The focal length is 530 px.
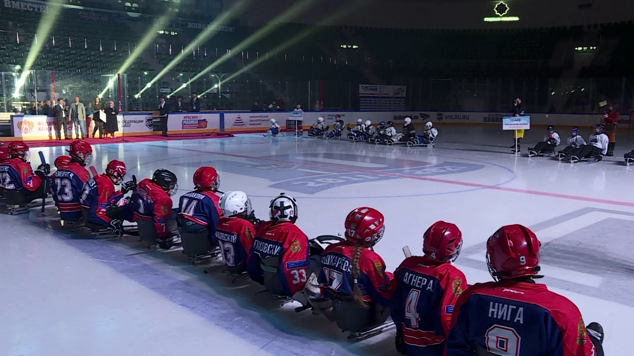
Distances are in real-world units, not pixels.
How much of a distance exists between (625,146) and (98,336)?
67.9 ft

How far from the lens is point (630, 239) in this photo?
670 centimetres

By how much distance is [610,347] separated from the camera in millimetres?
3734

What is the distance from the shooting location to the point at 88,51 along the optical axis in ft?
85.4

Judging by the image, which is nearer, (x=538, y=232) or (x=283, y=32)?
(x=538, y=232)

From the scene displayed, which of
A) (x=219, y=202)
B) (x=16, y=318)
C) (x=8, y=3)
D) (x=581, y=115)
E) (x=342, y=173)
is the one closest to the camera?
(x=16, y=318)

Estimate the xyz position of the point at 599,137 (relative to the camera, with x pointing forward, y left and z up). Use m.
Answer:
(14.84, -7.88, 1.13)

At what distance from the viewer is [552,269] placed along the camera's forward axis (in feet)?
18.1

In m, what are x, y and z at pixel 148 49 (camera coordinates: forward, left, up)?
(28.08, 8.90, 6.81)

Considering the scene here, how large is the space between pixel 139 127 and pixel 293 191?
1579 centimetres

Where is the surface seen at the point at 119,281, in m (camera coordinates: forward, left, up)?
(5.02, 1.87, -0.98)

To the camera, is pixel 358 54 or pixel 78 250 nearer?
pixel 78 250

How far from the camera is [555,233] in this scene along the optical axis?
699 cm

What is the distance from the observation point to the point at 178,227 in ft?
17.5

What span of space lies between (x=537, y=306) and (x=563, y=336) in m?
0.16

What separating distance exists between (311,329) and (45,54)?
24895 mm

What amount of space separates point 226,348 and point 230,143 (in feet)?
56.6

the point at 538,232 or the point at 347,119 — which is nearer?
the point at 538,232

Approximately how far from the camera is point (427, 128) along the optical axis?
1948 cm

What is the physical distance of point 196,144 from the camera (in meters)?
20.0

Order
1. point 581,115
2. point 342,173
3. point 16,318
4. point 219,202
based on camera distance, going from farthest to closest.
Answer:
1. point 581,115
2. point 342,173
3. point 219,202
4. point 16,318

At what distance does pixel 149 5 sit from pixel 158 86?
689 centimetres

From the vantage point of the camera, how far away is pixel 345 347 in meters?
3.70
